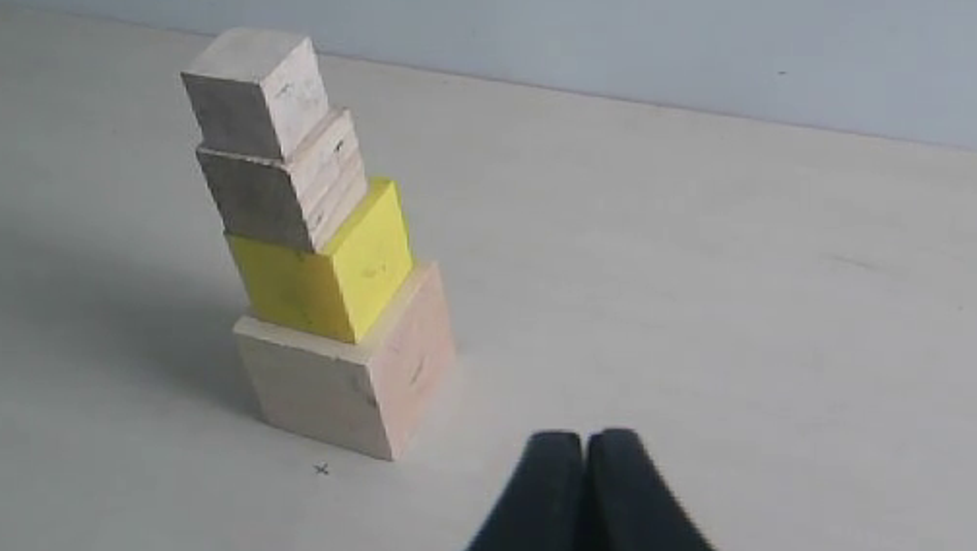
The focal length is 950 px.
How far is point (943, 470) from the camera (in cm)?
49.4
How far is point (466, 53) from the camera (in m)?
0.79
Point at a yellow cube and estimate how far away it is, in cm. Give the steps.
Location: (332, 291)
Opposite edges: (250, 304), (408, 244)
Span in pixels = √((408 - 250)² + (304 - 244)²) = 169 px
Actual span ≈ 8.4 cm
Depth = focal length × actual span / span in pixels = 950 × 8.4 / 169 = 47.2 cm
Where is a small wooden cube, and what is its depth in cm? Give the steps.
Location: (293, 204)
Opposite edges: (219, 209), (363, 170)
Span in pixels = √((363 - 219)² + (209 - 170)²) = 149 px
Actual span ≈ 6.7 cm
Depth = focal length × actual span / span in pixels = 950 × 6.7 / 149 = 42.7 cm
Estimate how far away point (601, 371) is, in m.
0.56
